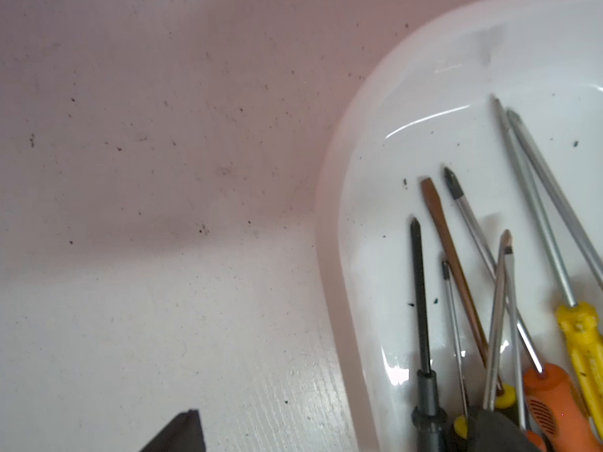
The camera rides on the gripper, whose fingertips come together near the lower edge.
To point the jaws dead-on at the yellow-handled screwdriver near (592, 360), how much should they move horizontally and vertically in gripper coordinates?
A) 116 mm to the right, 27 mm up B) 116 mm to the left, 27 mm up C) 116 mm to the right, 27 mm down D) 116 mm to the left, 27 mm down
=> C
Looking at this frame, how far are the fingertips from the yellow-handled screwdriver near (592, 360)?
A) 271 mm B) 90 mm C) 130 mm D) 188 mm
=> C
